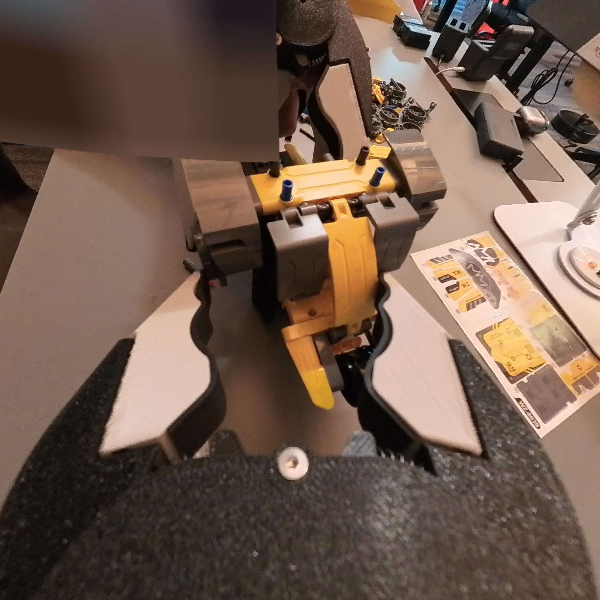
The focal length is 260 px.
Pixel column 519, row 436 lies at roughly 61 mm from the camera.
The scene depth at pixel column 417, row 118 is 411 mm.
In the real scene, pixel column 417, row 118 and pixel column 124, row 232 are separated by 445 mm, point to point.
The range from the camera to pixel column 297, row 394 is 199 mm.
The camera sees pixel column 582, row 374 at a depth of 257 mm.
Pixel column 124, row 232 appears at a camera distance of 232 mm.
The distance from the camera to pixel column 422, row 300 is 262 mm.
distance from pixel column 519, row 436 to pixel column 522, row 70 is roughly 2764 mm
